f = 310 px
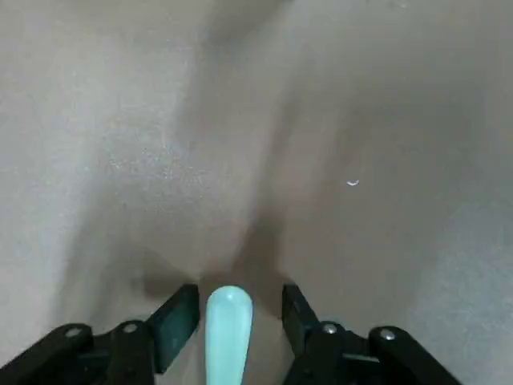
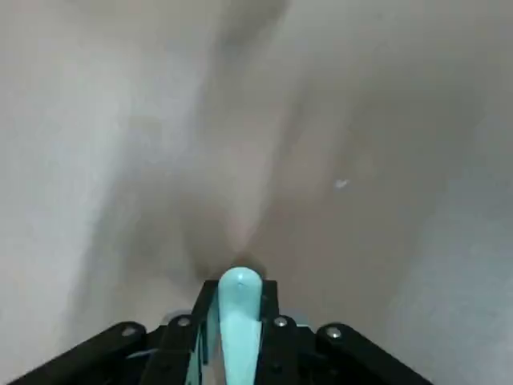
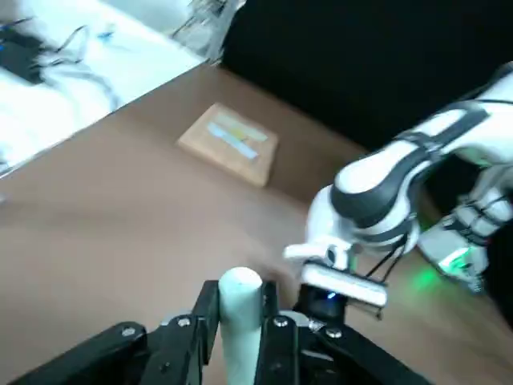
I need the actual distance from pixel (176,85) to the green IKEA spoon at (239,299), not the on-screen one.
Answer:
I'd say 986 millimeters.
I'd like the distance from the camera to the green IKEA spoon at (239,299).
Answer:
Around 137 millimeters.
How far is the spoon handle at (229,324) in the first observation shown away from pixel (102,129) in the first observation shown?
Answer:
104 millimeters
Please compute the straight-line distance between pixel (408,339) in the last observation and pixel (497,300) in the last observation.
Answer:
My estimate is 483 millimeters.
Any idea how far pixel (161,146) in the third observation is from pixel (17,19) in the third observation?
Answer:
Straight line: 591 millimeters.
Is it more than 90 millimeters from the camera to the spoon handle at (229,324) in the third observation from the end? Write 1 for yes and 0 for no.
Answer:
1
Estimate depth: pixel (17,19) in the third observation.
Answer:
It's about 849 millimeters away.
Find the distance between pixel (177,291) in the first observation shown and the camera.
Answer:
Its depth is about 136 millimeters.
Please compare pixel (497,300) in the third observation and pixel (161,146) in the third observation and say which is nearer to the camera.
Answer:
Pixel (161,146) in the third observation is in front.
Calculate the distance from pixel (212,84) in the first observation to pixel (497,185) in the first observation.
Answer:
Roughly 139 millimeters.
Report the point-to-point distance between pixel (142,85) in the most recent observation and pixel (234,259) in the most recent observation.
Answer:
The distance is about 634 millimeters.
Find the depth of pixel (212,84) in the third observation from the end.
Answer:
Roughly 136 millimeters from the viewpoint.
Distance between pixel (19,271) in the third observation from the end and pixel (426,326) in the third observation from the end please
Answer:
The distance is about 202 millimeters.
